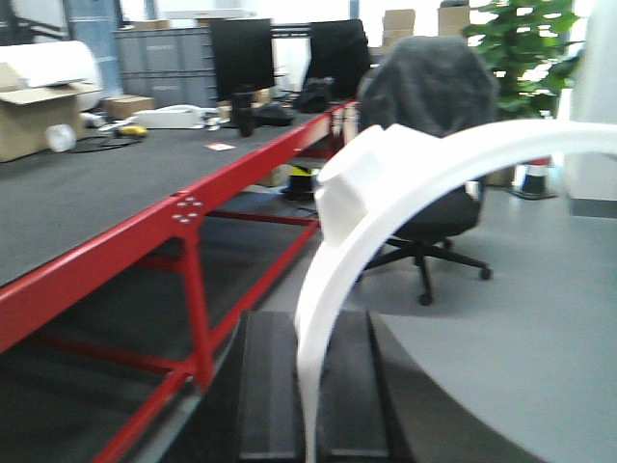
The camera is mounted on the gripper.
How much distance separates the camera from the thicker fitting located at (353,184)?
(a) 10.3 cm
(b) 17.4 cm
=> (a)
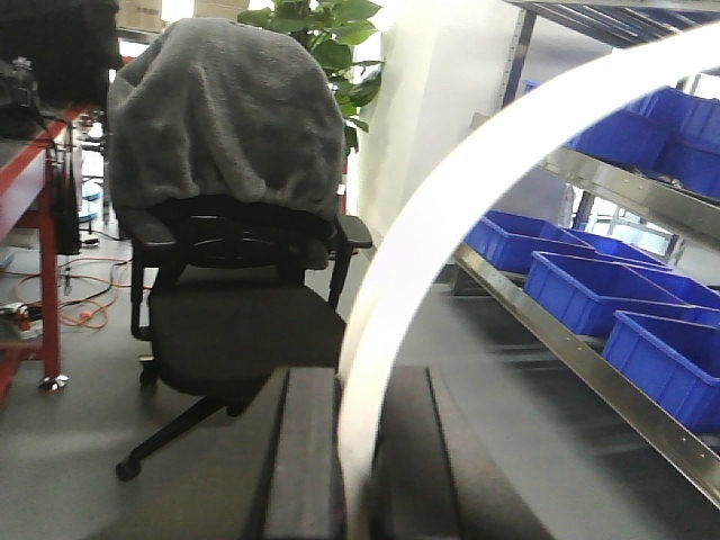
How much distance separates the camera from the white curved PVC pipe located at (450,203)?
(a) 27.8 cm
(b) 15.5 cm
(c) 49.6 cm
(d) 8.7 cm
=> (d)
